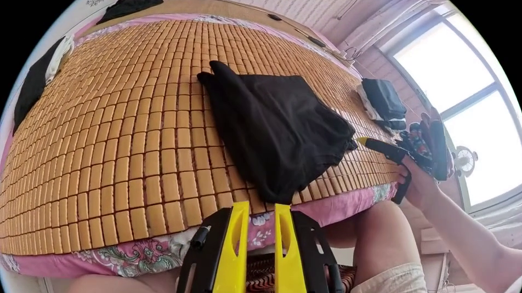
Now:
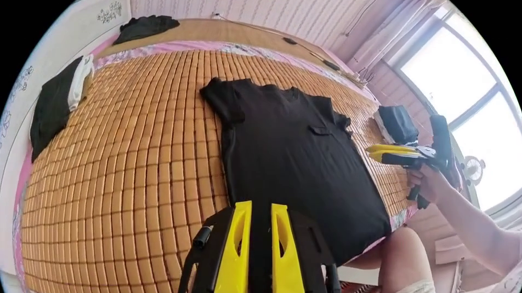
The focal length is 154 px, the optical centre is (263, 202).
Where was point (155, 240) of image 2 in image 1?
[76, 180]
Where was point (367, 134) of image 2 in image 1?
[347, 102]
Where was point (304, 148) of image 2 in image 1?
[257, 95]
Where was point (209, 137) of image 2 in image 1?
[149, 84]
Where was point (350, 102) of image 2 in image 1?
[329, 71]
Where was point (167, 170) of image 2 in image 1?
[102, 115]
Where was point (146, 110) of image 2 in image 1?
[104, 70]
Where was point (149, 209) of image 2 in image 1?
[78, 151]
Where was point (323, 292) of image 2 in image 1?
on the gripper
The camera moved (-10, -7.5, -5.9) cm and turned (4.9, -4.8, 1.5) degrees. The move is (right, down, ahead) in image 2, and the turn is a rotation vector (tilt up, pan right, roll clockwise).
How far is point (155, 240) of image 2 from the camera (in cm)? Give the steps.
In image 1: (76, 180)
Lens distortion: too large to triangulate
Depth: about 20.5 cm
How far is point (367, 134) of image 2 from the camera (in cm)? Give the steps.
In image 1: (347, 102)
Lens distortion: too large to triangulate
Depth: about 58.5 cm
